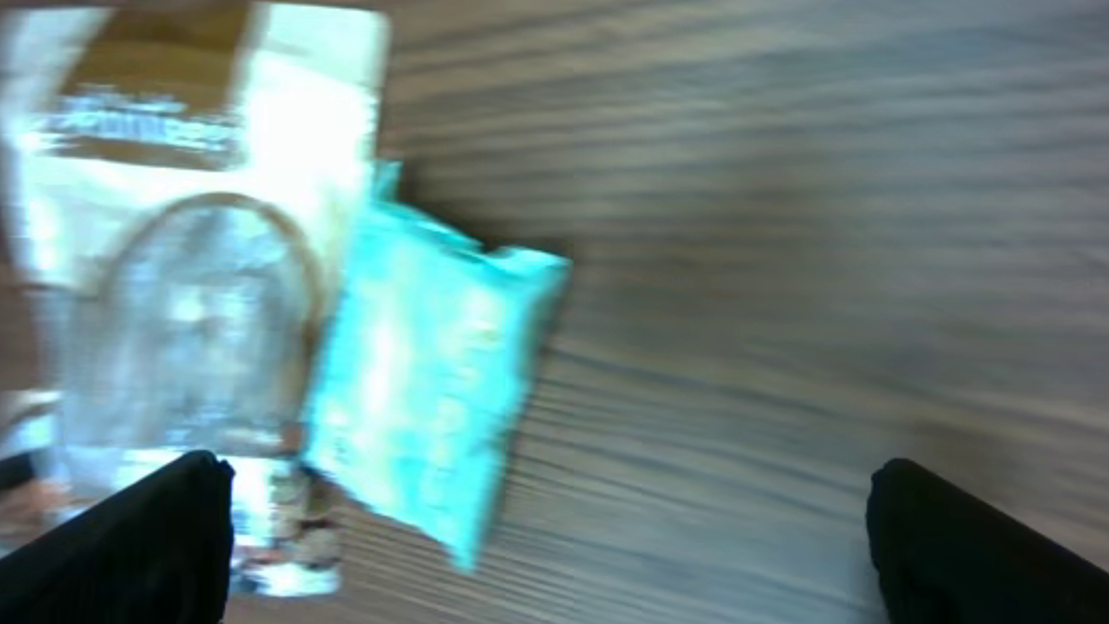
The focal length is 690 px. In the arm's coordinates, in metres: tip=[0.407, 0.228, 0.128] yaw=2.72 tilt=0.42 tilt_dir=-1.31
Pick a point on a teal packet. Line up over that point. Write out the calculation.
Teal packet: at (434, 332)
Spot straight below the gripper: (684, 307)
Gap right in the picture ≈ -0.070 m
Gap up in the picture ≈ -0.004 m
Picture right, in the arm's axes = (cos(yaw), sin(yaw)) = (cos(2.72), sin(2.72)) = (-0.912, 0.409)
Picture up, in the arm's axes = (-sin(yaw), cos(yaw)) = (-0.409, -0.912)
Move = gap right × picture right + gap up × picture up = -0.070 × (-0.912, 0.409) + (-0.004) × (-0.409, -0.912) = (0.065, -0.025) m
Target = tip + move = (0.407, 0.228) + (0.065, -0.025) = (0.472, 0.203) m
Length of the move = √(0.065² + (-0.025)²) = 0.070 m
Lined up before the move (within 0.02 m)? 0.070 ≥ 0.02, so no
